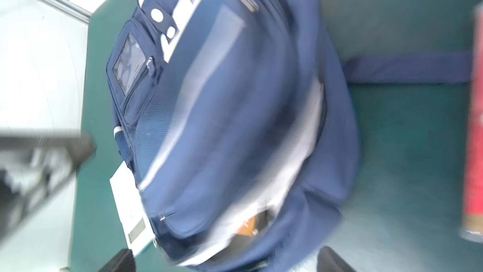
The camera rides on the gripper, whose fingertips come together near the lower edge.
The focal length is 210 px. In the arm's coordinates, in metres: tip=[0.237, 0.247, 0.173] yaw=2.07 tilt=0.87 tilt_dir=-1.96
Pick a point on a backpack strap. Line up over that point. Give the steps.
Backpack strap: at (424, 67)
Where the gripper would land: (308, 220)
Offset right in the picture ≈ 0.105 m
Offset up in the picture ≈ 0.130 m
Picture right, in the arm's axes = (cos(yaw), sin(yaw)) = (cos(2.07), sin(2.07)) = (-0.479, 0.878)
Picture up, in the arm's axes = (-sin(yaw), cos(yaw)) = (-0.878, -0.479)
Move = offset right × picture right + offset up × picture up = 0.105 × (-0.479, 0.878) + 0.130 × (-0.878, -0.479) = (-0.164, 0.030) m
Goal = tip + move = (0.237, 0.247) + (-0.164, 0.030) = (0.073, 0.277) m
Length of the move = √((-0.164)² + 0.030²) = 0.167 m
Lined up already (within 0.02 m)? 0.167 ≥ 0.02, so no
